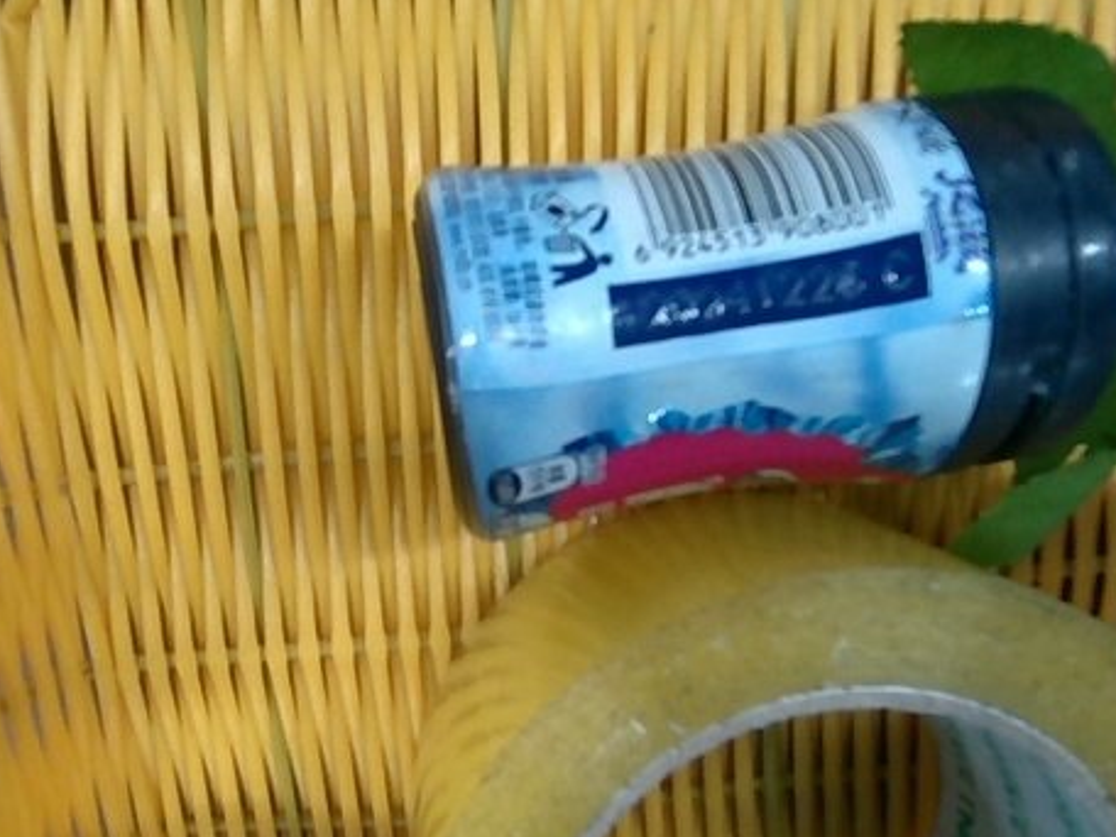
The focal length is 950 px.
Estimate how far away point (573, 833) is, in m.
0.12
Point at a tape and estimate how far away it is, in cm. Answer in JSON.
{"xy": [701, 622], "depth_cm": 11.2}
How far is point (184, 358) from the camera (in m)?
0.15
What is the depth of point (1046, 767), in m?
0.12
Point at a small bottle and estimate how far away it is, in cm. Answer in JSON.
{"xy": [879, 292], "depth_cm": 10.4}
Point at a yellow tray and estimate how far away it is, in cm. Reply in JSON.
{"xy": [57, 544], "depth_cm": 15.5}
